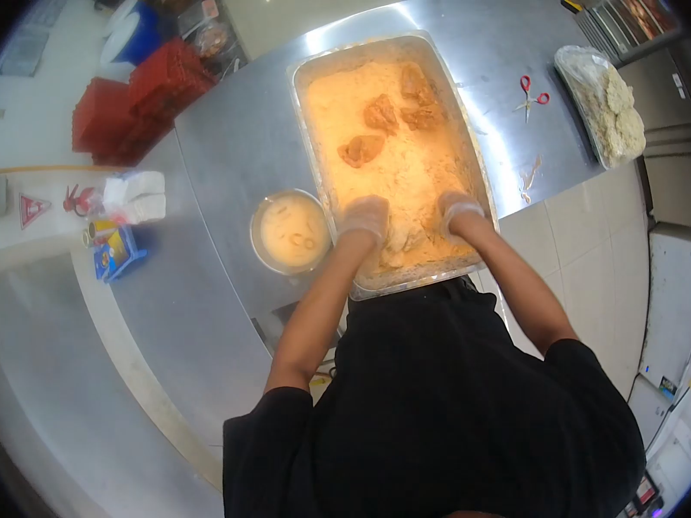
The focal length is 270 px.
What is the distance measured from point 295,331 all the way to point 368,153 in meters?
0.410

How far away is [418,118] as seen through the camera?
52.2 cm

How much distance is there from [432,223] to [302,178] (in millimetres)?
342

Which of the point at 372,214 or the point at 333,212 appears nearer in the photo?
the point at 372,214

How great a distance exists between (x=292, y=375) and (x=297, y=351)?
0.127ft

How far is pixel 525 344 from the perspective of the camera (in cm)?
35.1

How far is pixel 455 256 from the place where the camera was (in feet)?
1.784

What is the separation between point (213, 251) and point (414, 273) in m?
0.560

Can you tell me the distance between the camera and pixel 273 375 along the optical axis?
351 mm

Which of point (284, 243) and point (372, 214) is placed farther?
point (284, 243)

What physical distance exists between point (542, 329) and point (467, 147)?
36.8 cm

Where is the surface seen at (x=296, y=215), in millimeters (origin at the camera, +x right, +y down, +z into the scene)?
(-115, -101, 610)

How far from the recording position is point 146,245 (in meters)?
0.769

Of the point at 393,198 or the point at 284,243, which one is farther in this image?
the point at 284,243

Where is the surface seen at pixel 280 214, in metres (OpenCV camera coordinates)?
(-0.154, -0.105, 0.613)

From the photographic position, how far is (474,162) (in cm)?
45.2

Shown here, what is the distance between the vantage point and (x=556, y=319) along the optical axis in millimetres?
307

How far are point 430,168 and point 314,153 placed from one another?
0.274 metres

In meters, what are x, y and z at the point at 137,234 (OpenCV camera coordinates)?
(-0.769, -0.093, 0.754)

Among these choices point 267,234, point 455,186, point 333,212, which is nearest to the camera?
point 333,212

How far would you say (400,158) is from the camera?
56.3cm

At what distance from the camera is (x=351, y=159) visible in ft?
1.884

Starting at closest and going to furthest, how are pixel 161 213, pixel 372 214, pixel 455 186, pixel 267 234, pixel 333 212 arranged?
pixel 372 214
pixel 333 212
pixel 455 186
pixel 267 234
pixel 161 213
